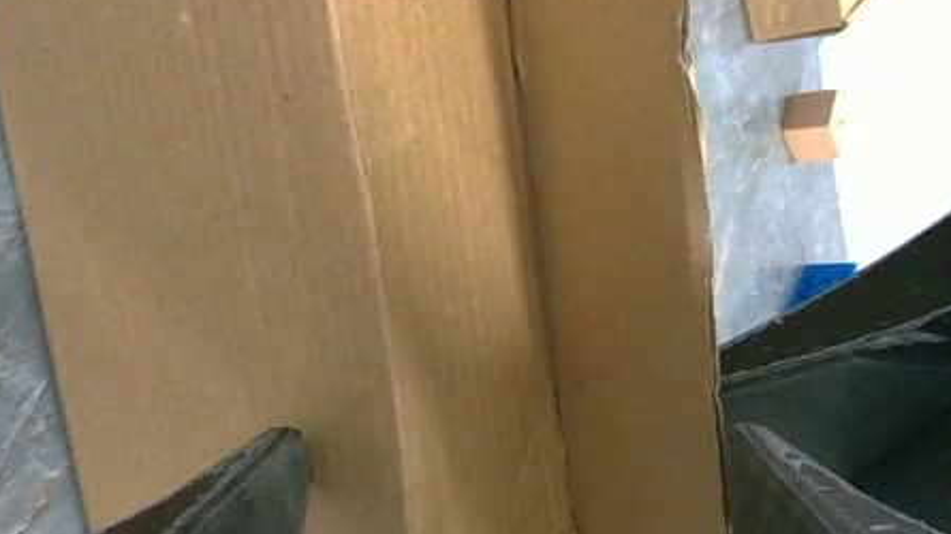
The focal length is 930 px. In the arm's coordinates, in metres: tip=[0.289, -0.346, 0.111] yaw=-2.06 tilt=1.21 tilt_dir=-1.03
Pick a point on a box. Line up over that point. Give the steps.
Box: pixel (291, 201)
Where the gripper would land: (150, 429)
Error right in the picture ≈ -0.029 m (measured parallel to the ground, though from here the point appears right of the landing spot)
Error up in the picture ≈ 0.038 m
Picture right, in the arm's axes = (cos(yaw), sin(yaw)) = (cos(-2.06), sin(-2.06)) = (-0.470, -0.883)
Picture up, in the arm's axes = (-sin(yaw), cos(yaw)) = (0.883, -0.470)
Move = error right × picture right + error up × picture up = -0.029 × (-0.470, -0.883) + 0.038 × (0.883, -0.470) = (0.047, 0.008) m
Goal = tip + move = (0.289, -0.346) + (0.047, 0.008) = (0.336, -0.338) m
Distance to move = √(0.047² + 0.008²) = 0.048 m
Lined up before moving (within 0.02 m)? 0.048 ≥ 0.02, so no
